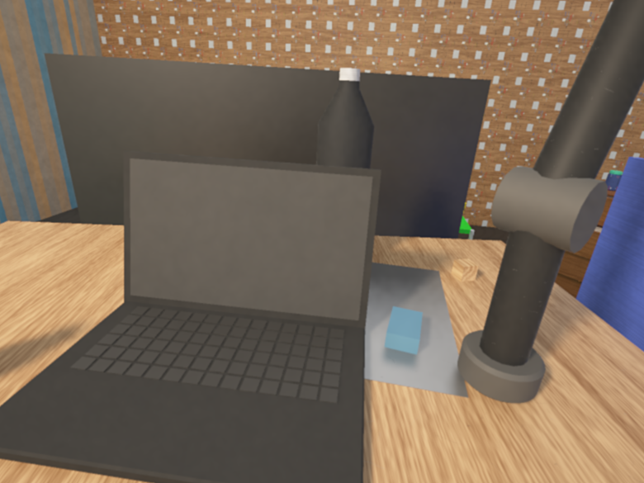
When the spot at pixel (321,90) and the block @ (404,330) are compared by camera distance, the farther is the spot at pixel (321,90).
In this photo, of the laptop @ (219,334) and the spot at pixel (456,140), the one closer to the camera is the laptop @ (219,334).
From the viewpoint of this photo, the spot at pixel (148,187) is 43.9 cm away.
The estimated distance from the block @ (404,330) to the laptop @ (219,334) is 21.6 cm.
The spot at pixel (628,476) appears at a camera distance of 28.8 cm.
